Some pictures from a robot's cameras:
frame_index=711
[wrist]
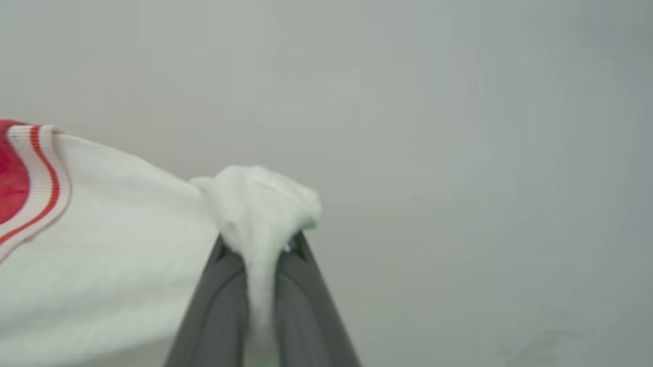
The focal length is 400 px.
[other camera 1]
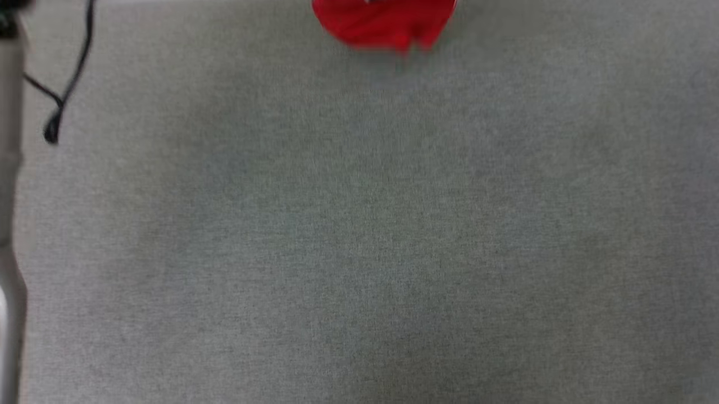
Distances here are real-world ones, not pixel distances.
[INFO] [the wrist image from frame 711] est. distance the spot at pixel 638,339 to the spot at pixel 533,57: 38.1 cm
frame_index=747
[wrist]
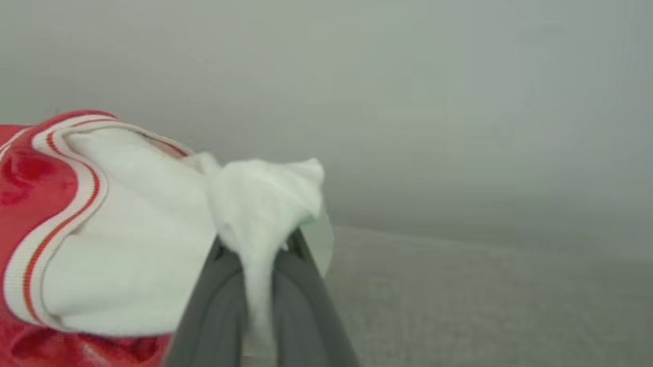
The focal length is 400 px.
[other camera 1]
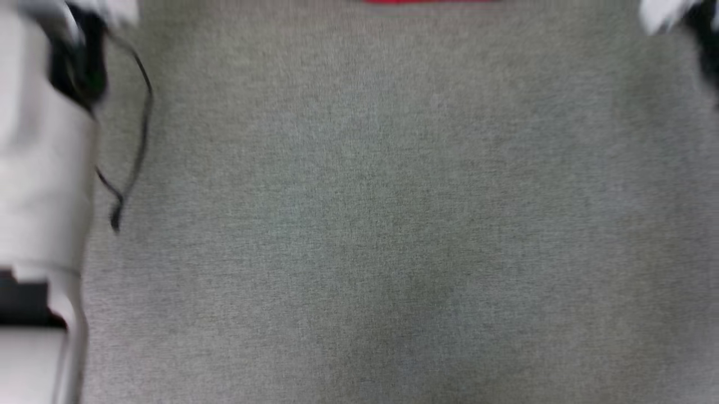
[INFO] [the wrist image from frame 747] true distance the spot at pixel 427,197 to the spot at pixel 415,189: 1.7 cm
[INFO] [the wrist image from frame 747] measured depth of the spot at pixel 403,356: 21.1 cm
